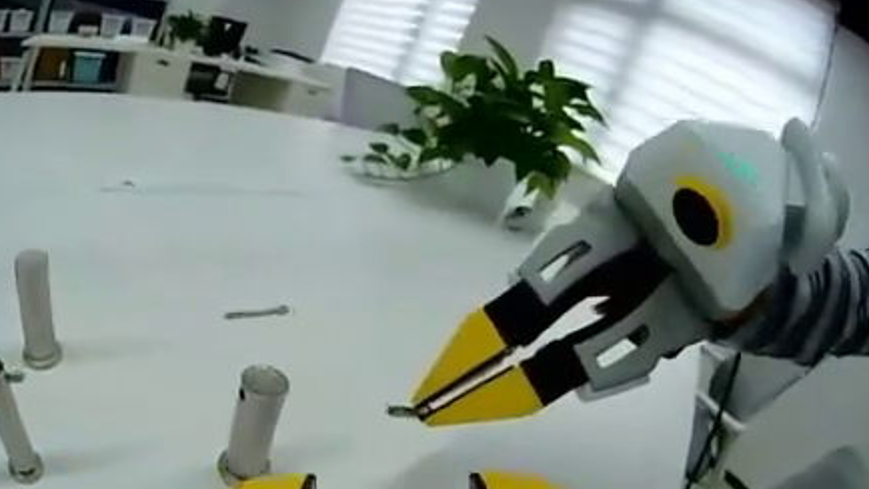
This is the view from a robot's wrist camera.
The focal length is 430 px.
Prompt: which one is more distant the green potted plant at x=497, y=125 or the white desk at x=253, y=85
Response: The white desk.

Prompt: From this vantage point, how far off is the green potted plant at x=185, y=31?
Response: 249.4 cm.

